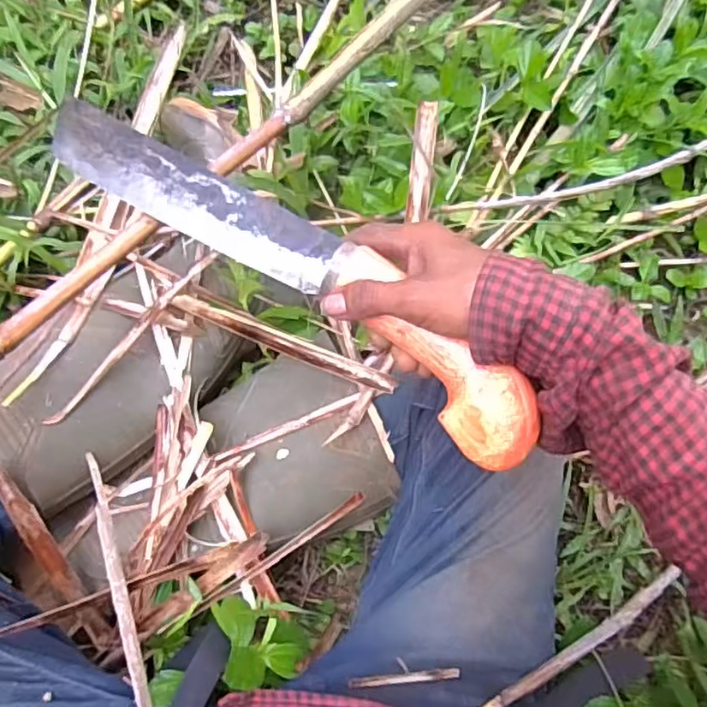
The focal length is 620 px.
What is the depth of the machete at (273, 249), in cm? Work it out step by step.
Edge pixels: (70, 98), (538, 440)
Actual size ≈ 36.8 cm
Apparent size = √((538 − 70)² + (440 − 98)²) = 580 px
Depth = focal length × actual size ÷ apparent size = 620 × 36.8 ÷ 580 = 39.3 cm
